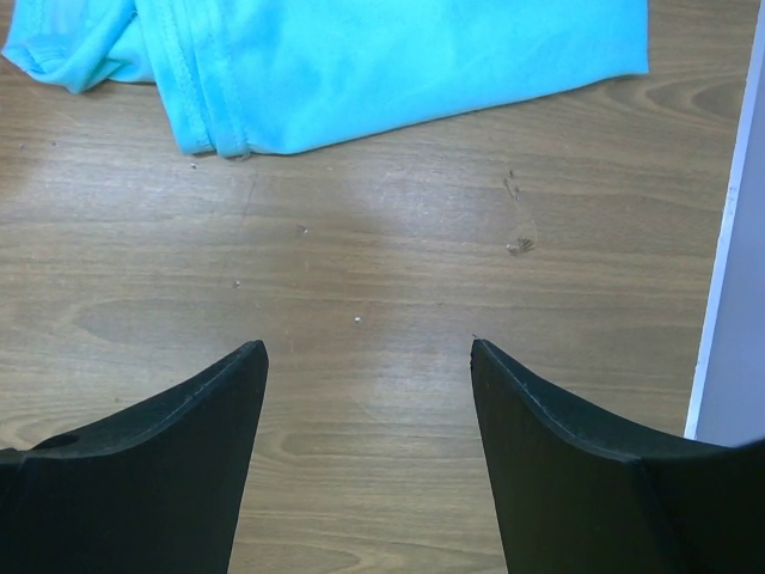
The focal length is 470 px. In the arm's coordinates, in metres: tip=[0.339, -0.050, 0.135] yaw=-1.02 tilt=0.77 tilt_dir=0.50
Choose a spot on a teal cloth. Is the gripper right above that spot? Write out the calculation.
Teal cloth: at (275, 77)
Going straight down, the gripper lands at: (364, 302)
Error right in the image ≈ -0.043 m
Error up in the image ≈ 0.118 m
Image right, in the arm's axes = (cos(yaw), sin(yaw)) = (cos(-1.02), sin(-1.02)) = (0.523, -0.852)
Image up, in the arm's axes = (-sin(yaw), cos(yaw)) = (0.852, 0.523)
Move = error right * image right + error up * image up = -0.043 * (0.523, -0.852) + 0.118 * (0.852, 0.523) = (0.078, 0.098) m
New position = tip + move = (0.339, -0.050) + (0.078, 0.098) = (0.417, 0.048) m
Distance to move = sqrt(0.078^2 + 0.098^2) = 0.125 m
Lined up (within 0.02 m)? 0.125 >= 0.02, so no
